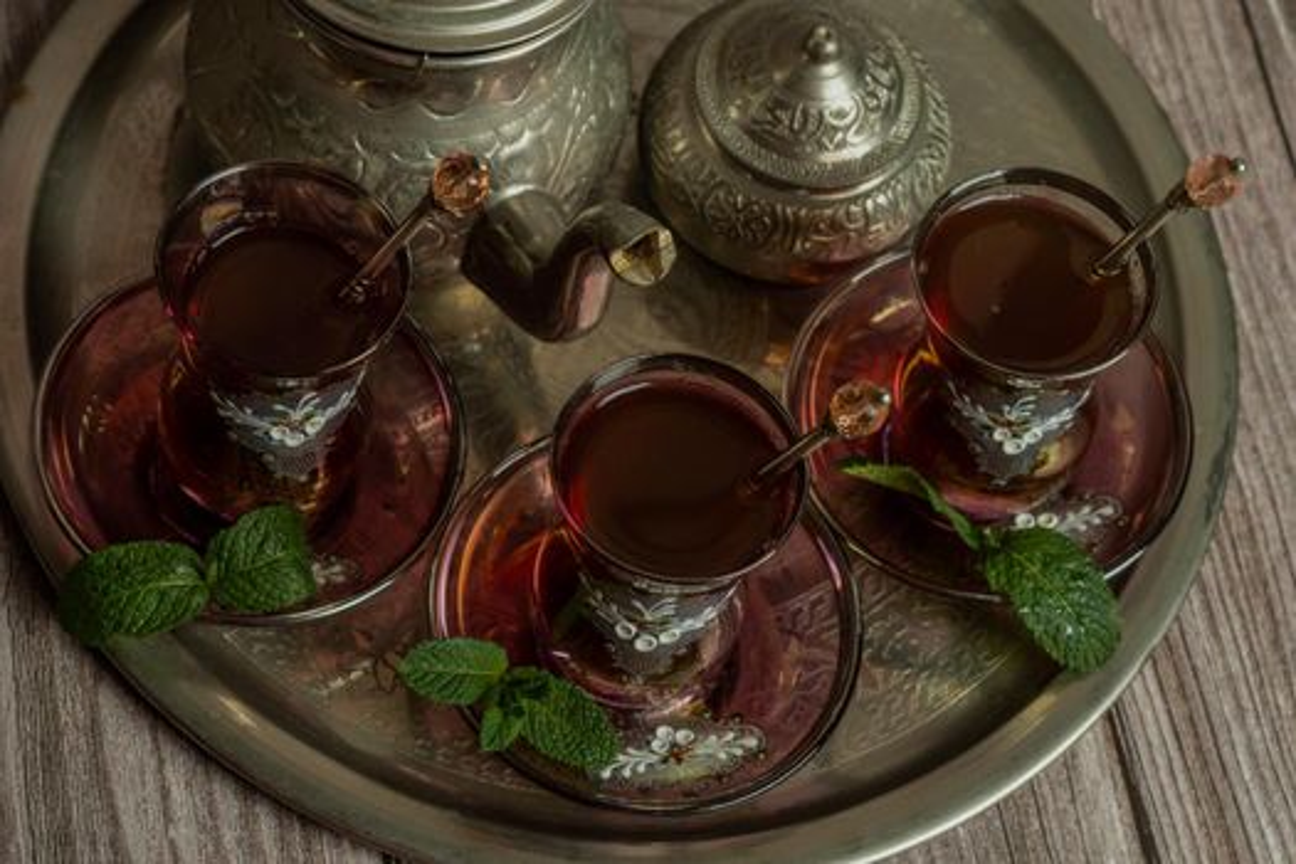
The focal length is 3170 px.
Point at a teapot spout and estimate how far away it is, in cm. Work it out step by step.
Position in the image: (561, 260)
Opposite edges: (462, 265), (672, 255)
Span in pixels = sqrt((672 - 462)^2 + (265 - 255)^2) = 210 px
Real span ≈ 5.5 cm
Distance from the camera = focal length * real span / span in pixels = 3170 * 5.5 / 210 = 83.0 cm
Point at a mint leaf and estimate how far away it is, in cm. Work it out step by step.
Position in the image: (132, 591)
Opposite edges: (60, 608), (201, 573)
Span in pixels = sqrt((201 - 60)^2 + (608 - 573)^2) = 145 px
Real span ≈ 3.7 cm
Distance from the camera = focal length * real span / span in pixels = 3170 * 3.7 / 145 = 80.9 cm
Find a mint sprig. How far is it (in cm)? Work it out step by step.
Position in the image: (1025, 573)
Opposite edges: (845, 460), (1117, 643)
Span in pixels = sqrt((1117 - 845)^2 + (643 - 460)^2) = 328 px
Real span ≈ 8.7 cm
Distance from the camera = focal length * real span / span in pixels = 3170 * 8.7 / 328 = 84.1 cm
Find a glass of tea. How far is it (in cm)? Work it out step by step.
Position in the image: (270, 336)
Opposite edges: (250, 507), (292, 164)
Span in pixels = sqrt((292 - 250)^2 + (507 - 164)^2) = 346 px
Real span ≈ 8.8 cm
Distance from the camera = focal length * real span / span in pixels = 3170 * 8.8 / 346 = 80.6 cm
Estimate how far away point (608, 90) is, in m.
0.865
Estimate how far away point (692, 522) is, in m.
0.793
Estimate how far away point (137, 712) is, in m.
0.835
